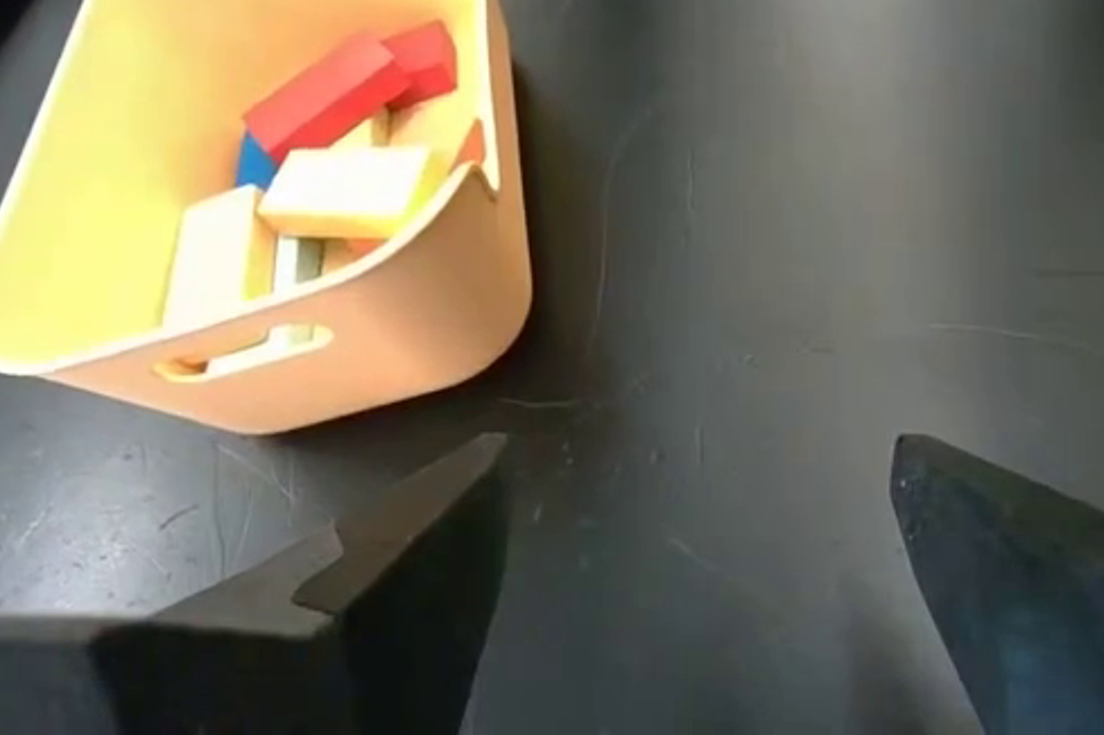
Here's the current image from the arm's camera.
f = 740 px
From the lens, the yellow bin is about 29.8 centimetres away.
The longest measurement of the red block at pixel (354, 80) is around 6.0 centimetres.
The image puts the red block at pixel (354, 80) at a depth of 28.2 centimetres.
